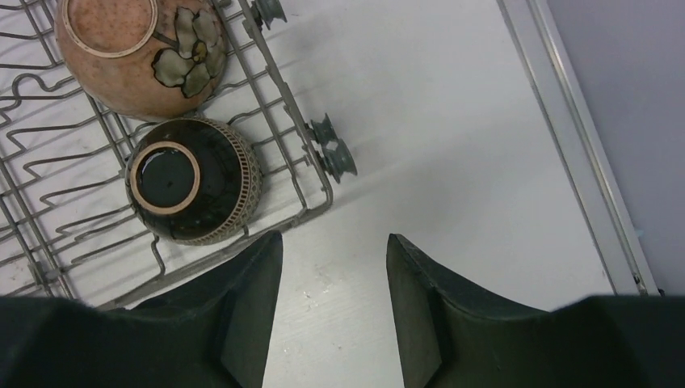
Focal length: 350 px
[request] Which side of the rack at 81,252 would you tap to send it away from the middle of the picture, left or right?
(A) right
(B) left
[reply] (A)
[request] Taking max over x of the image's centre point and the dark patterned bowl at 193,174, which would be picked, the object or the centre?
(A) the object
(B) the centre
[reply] (B)
